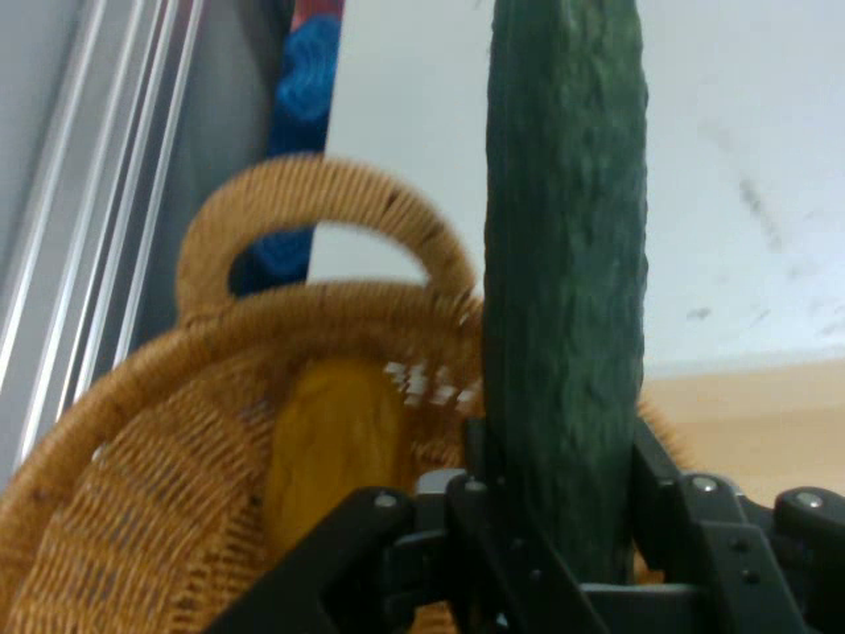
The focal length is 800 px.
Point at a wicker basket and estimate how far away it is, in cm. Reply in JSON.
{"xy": [130, 514], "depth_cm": 32.1}
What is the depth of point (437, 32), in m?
0.463
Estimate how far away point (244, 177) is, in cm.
26.5
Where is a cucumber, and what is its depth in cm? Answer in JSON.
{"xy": [564, 231], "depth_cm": 14.6}
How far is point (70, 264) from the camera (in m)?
0.487
